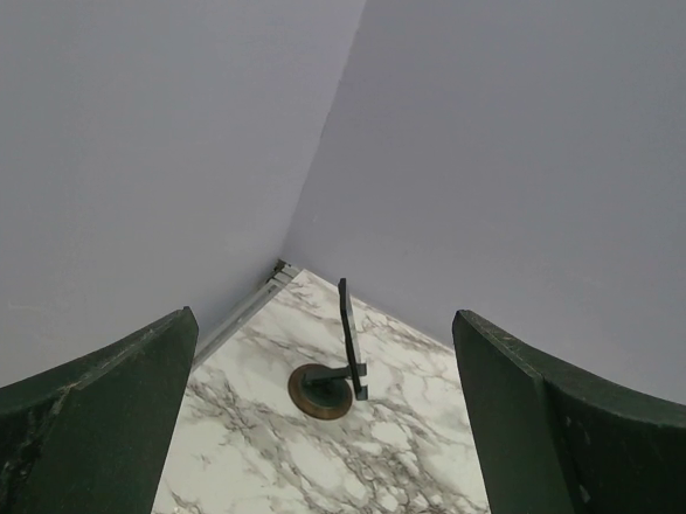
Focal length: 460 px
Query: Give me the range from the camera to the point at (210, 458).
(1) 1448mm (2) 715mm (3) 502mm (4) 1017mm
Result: (3) 502mm
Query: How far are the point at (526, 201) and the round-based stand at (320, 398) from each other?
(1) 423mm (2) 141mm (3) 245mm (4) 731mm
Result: (1) 423mm
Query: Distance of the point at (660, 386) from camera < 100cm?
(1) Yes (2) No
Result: (1) Yes
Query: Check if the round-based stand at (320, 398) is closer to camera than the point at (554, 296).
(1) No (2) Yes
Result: (2) Yes
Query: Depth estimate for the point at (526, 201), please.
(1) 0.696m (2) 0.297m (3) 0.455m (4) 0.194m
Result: (1) 0.696m
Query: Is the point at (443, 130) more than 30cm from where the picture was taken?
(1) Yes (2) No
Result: (1) Yes
